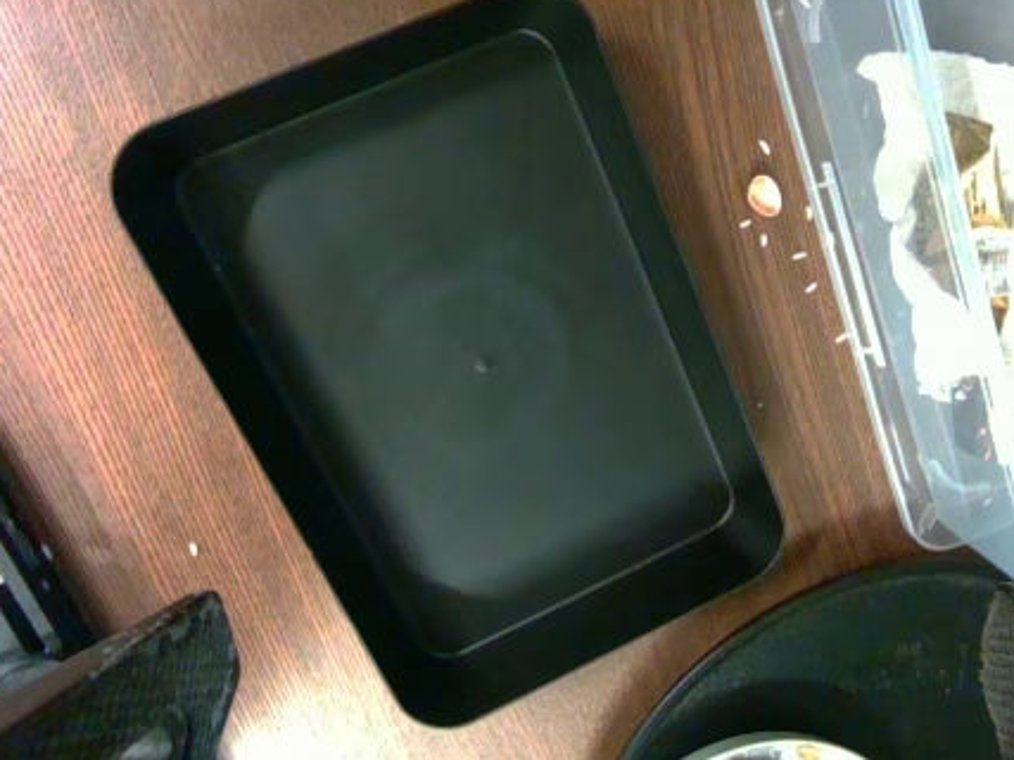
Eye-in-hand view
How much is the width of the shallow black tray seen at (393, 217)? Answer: 19.9cm
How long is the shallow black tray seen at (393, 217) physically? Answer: 28.3cm
